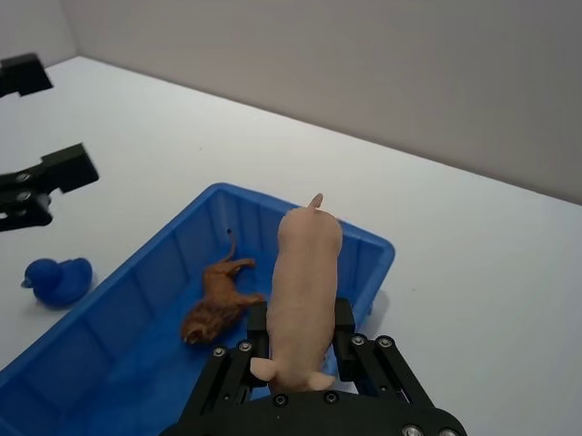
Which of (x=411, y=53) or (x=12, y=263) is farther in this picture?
(x=411, y=53)

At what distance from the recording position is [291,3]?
503 mm

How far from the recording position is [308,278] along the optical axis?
0.157m

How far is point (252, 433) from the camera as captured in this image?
0.100 metres

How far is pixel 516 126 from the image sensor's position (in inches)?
18.37

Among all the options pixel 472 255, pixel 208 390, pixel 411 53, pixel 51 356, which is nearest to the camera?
pixel 208 390

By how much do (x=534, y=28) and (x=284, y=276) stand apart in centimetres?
41.3

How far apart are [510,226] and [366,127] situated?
24.2 cm

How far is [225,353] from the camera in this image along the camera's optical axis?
0.142 metres

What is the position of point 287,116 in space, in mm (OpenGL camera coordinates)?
(-5, 166, -616)

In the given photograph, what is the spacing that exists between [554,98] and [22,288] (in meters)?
0.594

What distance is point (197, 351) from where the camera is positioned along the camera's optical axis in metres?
0.300

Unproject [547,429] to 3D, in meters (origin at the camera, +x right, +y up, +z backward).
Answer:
(0.180, -0.149, -0.262)

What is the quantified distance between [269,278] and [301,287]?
203mm

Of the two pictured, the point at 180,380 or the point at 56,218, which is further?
the point at 56,218

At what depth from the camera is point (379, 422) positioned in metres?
0.102

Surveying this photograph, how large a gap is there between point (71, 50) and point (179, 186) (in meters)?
0.536

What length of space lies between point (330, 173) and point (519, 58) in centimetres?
24.7

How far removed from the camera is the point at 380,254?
0.963 feet

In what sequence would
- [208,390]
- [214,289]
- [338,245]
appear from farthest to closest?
[214,289], [338,245], [208,390]

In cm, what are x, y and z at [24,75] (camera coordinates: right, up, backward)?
(-14.0, 7.5, -19.7)

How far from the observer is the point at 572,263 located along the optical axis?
0.376 meters

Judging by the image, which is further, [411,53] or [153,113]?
[153,113]
